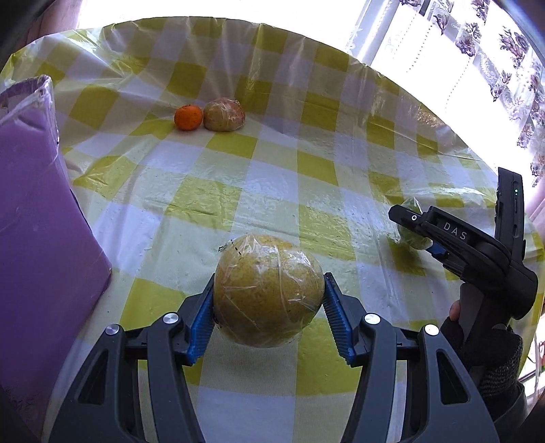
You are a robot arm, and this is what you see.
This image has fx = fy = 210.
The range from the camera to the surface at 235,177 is 8 inches.
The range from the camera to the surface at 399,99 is 11 inches.
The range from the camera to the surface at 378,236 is 9 inches.
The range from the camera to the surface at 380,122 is 12 inches.
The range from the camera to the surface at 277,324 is 3 inches.
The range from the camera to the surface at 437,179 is 11 inches.
